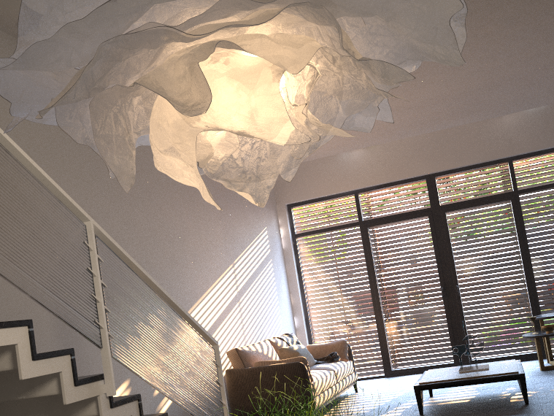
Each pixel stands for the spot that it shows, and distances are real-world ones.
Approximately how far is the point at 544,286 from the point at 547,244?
0.60 m

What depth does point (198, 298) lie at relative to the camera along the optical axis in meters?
6.97

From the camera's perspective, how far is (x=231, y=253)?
8.15 meters

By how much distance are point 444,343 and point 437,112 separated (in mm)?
3421

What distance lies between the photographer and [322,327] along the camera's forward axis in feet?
33.0

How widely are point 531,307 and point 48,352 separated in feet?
24.9

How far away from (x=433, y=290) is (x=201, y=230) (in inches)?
157

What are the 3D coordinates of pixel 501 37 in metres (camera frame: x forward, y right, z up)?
(6.20, 2.09, 1.58)

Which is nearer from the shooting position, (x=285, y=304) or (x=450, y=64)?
(x=450, y=64)

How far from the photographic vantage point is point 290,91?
1.54 m

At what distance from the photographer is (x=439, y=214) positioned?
9.62 meters

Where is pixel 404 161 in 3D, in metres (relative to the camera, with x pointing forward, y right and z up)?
(9.77, 1.91, 0.69)

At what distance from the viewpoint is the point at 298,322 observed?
395 inches

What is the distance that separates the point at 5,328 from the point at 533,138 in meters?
8.09

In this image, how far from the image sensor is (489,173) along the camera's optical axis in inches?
376

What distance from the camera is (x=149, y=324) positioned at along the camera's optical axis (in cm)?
406

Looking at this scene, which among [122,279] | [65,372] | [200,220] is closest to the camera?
[65,372]

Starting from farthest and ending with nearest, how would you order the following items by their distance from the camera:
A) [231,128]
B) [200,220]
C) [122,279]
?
1. [200,220]
2. [122,279]
3. [231,128]

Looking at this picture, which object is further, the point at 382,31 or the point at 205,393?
the point at 205,393

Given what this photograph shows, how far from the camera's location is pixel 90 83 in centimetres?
135

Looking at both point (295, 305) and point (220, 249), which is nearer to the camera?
point (220, 249)

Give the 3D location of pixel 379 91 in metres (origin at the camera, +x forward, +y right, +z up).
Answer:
(1.62, 0.25, 0.28)

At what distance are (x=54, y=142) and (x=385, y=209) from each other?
5.93 meters
